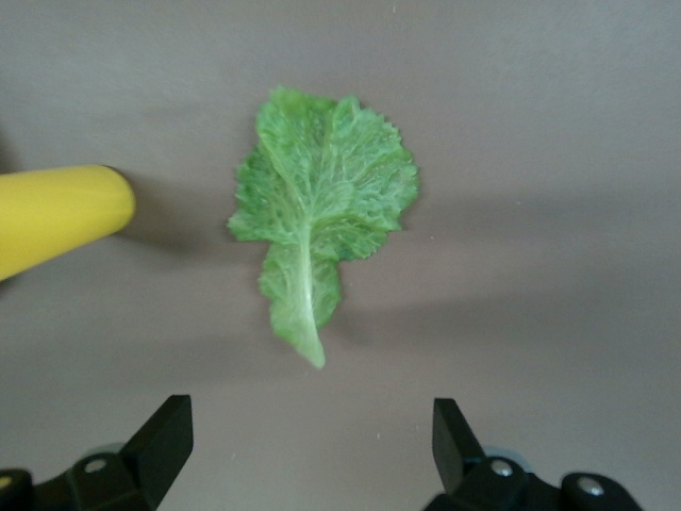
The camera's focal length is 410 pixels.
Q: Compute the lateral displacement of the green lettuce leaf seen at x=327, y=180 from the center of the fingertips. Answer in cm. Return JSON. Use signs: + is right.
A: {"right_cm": 0.2}
